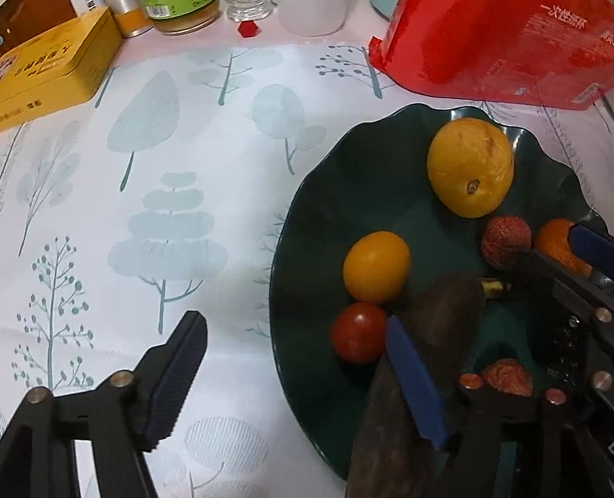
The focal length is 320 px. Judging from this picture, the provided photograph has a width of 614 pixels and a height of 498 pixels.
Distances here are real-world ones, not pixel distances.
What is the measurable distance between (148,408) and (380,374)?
0.277ft

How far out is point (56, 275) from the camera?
160 millimetres

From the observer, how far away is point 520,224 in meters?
0.14

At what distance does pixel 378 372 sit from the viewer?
4.61 inches

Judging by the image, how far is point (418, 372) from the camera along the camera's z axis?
0.09 meters

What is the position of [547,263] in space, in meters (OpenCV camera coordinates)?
(0.095, 0.007, 0.098)

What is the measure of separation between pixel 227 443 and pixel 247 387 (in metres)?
0.03

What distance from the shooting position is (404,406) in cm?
10.2

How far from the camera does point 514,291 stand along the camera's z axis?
15.9 centimetres

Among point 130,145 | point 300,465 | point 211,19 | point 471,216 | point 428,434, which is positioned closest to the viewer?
point 428,434

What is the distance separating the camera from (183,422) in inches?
5.49

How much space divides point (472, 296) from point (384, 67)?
0.590 feet

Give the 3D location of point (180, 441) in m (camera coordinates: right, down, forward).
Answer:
(-0.065, 0.103, 0.136)

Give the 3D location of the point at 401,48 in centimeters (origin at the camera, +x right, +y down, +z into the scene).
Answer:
(6.7, -13.8, 18.0)

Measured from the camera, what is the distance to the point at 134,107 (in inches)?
7.99

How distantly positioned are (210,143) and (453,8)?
0.575ft

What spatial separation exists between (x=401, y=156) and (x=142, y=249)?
0.16m

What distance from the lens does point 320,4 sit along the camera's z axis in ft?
0.67

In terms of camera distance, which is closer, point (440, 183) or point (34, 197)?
point (440, 183)

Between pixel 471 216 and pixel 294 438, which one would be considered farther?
pixel 471 216

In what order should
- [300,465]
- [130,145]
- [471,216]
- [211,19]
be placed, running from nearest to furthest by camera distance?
[300,465]
[471,216]
[130,145]
[211,19]

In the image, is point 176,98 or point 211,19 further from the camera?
point 211,19

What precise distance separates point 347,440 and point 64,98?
0.32 meters
